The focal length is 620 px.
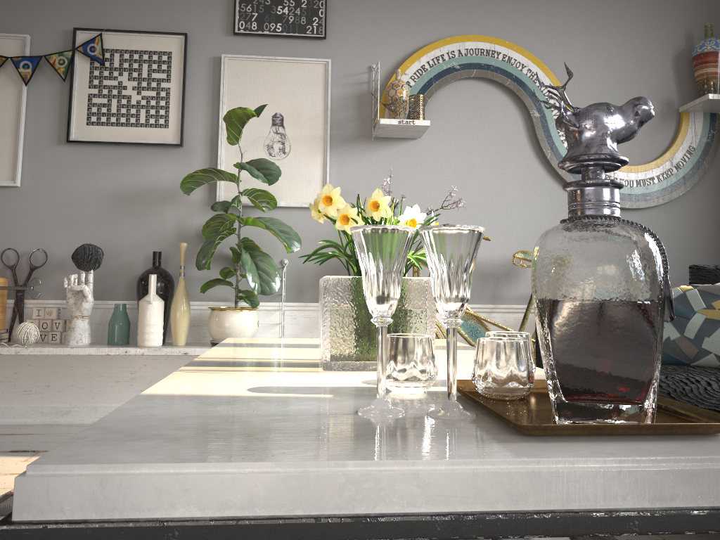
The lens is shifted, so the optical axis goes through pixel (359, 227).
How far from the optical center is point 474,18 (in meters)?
3.47

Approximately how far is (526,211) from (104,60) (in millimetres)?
2370

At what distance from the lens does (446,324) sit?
2.47 feet

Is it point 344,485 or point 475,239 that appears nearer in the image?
point 344,485

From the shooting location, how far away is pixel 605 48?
11.6ft

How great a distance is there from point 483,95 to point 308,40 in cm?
100

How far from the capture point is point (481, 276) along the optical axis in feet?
10.9

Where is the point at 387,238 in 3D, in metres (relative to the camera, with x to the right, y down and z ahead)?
(0.03, 0.01, 0.74)

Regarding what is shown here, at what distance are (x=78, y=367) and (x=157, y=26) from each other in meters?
1.80

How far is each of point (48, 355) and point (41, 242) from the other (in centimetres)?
56

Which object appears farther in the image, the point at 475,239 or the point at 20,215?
the point at 20,215

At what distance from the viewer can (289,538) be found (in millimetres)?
512

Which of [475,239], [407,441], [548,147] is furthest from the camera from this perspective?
[548,147]

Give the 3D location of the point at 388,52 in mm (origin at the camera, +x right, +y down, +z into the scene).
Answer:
(156, -957, 3399)

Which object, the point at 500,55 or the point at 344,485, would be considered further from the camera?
the point at 500,55

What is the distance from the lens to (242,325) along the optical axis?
290 centimetres

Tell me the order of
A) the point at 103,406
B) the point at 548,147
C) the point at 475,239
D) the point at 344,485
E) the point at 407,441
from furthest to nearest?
the point at 548,147 > the point at 103,406 > the point at 475,239 > the point at 407,441 > the point at 344,485

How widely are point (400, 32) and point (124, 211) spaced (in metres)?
1.75

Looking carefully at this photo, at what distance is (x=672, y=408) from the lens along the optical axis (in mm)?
758

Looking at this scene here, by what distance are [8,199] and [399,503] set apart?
3190 mm

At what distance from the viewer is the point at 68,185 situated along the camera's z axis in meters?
3.17

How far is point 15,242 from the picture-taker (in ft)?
10.2

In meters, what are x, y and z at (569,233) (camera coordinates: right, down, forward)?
(0.23, 0.01, 0.70)
